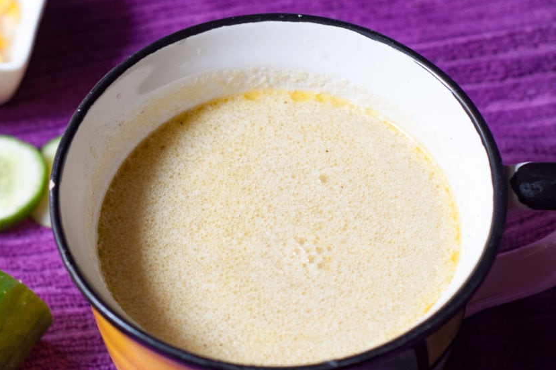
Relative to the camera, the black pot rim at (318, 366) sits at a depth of 28.7 cm.
